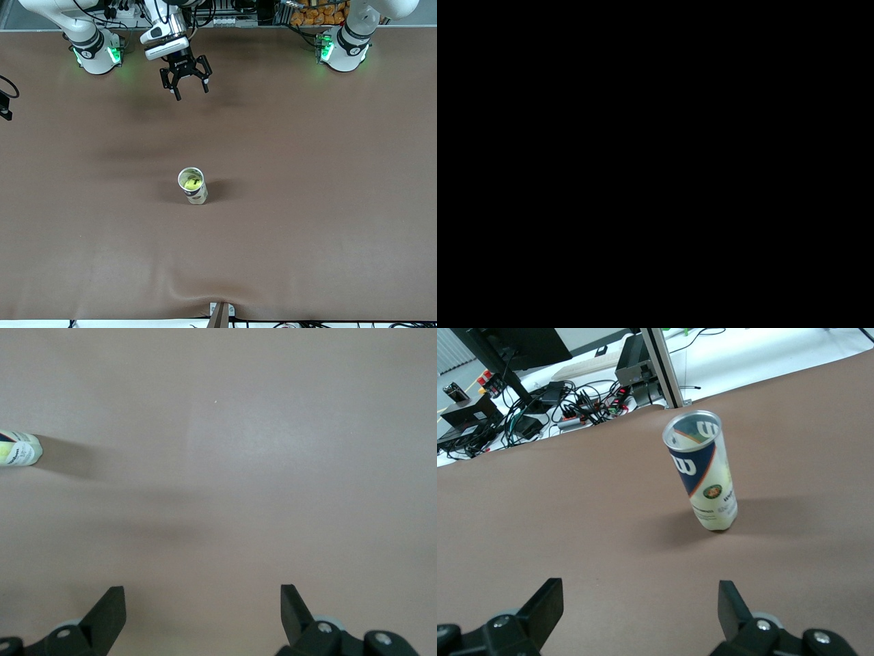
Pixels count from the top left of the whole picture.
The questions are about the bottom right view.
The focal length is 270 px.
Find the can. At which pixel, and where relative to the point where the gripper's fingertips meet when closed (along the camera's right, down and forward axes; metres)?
(706, 485), offset (0.079, -0.075, 0.208)

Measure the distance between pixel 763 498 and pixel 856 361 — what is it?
1.440ft

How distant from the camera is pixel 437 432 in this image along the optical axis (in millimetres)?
1212

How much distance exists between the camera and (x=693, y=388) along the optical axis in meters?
0.794

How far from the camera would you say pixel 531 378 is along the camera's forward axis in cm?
141.5

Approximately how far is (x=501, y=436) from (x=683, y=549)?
98.8 cm

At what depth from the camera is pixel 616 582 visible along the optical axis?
1.579ft

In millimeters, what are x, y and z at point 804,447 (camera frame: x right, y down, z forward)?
(288, -92, 518)

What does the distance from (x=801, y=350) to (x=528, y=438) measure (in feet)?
3.070

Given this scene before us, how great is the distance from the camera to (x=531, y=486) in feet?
2.509

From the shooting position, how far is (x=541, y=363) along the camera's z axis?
3.285ft

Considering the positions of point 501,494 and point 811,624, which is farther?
point 501,494

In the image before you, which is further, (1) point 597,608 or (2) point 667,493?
(2) point 667,493

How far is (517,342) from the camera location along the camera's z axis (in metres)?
0.948

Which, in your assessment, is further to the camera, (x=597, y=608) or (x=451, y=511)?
(x=451, y=511)

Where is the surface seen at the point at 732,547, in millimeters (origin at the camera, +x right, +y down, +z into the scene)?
(126, 89, 445)

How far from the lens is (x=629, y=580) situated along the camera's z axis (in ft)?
1.553

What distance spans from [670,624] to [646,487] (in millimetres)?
295
